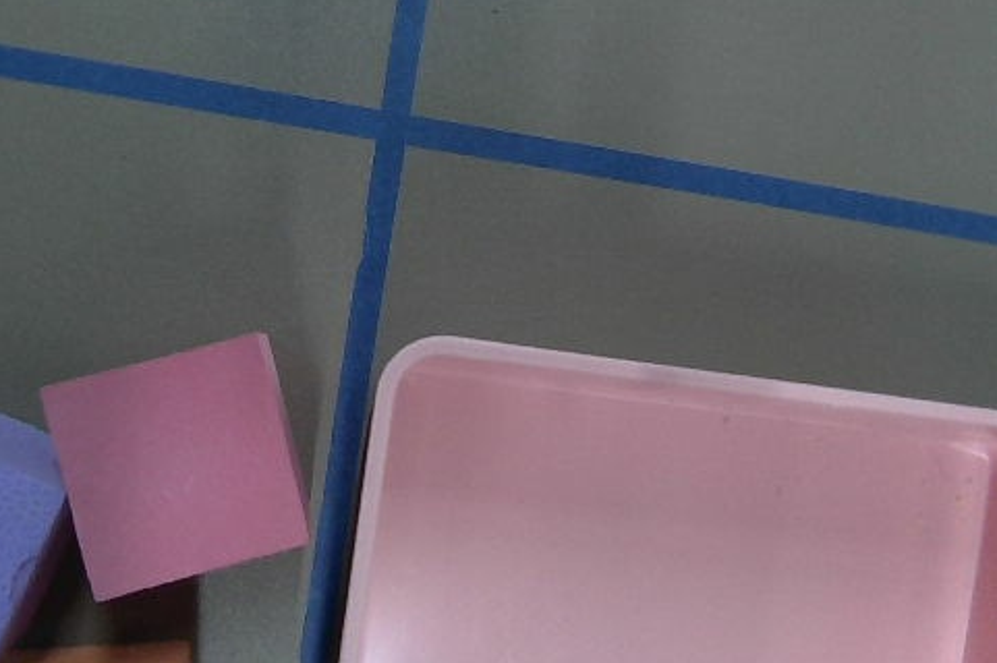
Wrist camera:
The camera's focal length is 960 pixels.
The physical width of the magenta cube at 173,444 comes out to 6.1 centimeters.
